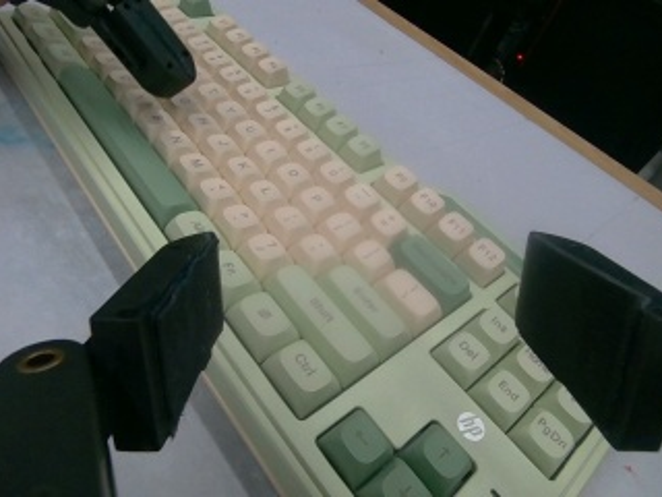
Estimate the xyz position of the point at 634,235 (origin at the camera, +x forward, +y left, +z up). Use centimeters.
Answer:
(33.2, -22.7, 1.0)

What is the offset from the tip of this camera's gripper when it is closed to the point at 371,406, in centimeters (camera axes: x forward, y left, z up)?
(3.9, -0.4, -4.7)

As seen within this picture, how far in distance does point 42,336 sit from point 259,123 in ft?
0.470

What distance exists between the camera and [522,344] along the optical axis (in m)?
0.178

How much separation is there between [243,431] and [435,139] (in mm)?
269

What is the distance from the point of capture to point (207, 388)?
0.163 metres

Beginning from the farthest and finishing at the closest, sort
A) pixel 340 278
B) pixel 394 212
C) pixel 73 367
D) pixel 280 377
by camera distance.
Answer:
pixel 394 212, pixel 340 278, pixel 280 377, pixel 73 367

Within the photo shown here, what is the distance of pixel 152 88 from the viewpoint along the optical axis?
20.6 centimetres

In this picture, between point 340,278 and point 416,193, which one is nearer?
point 340,278

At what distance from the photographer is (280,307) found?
0.164 meters

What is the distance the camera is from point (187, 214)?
0.181 metres

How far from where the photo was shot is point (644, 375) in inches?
2.68

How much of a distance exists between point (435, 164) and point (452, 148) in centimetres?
3.5

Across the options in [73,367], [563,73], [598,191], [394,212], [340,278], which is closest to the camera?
[73,367]

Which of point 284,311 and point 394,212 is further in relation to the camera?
point 394,212

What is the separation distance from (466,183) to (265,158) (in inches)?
6.36

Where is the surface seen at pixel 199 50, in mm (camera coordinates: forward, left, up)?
(270, 79, 119)

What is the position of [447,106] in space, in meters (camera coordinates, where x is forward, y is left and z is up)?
(0.398, -0.104, 0.126)

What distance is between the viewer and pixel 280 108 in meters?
0.245

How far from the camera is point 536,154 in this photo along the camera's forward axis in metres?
0.379

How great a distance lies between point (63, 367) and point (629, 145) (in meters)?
1.794

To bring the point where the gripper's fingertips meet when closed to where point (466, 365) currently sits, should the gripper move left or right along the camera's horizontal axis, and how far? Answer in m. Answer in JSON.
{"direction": "right", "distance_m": 0.040}

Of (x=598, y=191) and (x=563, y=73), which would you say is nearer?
(x=598, y=191)

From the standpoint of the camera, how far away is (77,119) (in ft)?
0.702

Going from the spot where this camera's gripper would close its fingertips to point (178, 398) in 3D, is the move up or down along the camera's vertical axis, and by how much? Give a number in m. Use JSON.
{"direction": "down", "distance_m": 0.019}

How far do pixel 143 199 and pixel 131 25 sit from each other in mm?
77

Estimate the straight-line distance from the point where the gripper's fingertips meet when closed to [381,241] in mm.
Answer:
89
